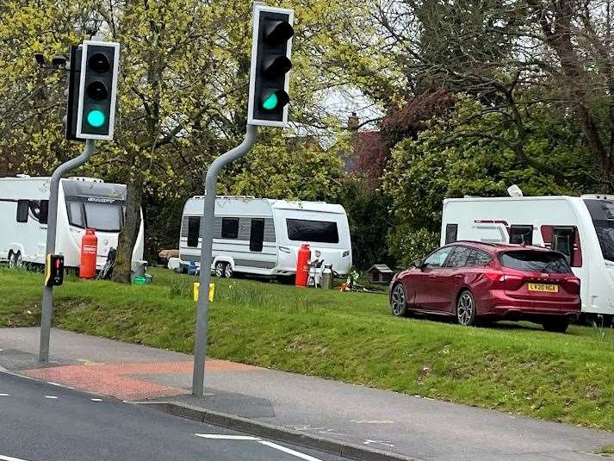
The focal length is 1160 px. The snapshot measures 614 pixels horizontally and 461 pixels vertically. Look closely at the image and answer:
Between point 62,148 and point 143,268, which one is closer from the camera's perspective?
point 62,148

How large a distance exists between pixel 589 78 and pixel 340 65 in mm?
5790

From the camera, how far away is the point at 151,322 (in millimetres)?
20130

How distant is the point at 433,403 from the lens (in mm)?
13814

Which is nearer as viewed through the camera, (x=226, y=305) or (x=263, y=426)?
(x=263, y=426)

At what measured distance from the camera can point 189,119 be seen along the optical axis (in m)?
26.7

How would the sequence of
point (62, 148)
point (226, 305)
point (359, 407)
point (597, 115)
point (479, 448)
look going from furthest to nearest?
point (597, 115)
point (62, 148)
point (226, 305)
point (359, 407)
point (479, 448)

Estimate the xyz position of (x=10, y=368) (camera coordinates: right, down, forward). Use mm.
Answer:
(-3967, 1845, 15514)

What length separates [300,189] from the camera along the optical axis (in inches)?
1607

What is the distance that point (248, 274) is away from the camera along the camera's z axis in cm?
4108

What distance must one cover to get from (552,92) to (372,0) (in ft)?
24.9

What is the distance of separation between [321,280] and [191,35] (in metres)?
12.1

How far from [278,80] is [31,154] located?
17301 mm

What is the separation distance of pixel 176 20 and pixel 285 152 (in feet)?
13.1

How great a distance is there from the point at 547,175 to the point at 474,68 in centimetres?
384

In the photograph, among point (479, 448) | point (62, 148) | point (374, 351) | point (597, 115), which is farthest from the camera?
point (597, 115)

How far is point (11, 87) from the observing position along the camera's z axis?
1063 inches

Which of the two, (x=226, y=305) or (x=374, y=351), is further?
(x=226, y=305)

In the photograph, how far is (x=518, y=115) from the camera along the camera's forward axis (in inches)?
1256

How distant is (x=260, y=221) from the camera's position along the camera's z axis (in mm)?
39858

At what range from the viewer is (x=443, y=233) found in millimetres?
28527

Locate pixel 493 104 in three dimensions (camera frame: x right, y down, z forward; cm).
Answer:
(561, -378, 3496)

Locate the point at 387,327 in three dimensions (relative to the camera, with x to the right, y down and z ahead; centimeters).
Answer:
(120, 144, 1736)
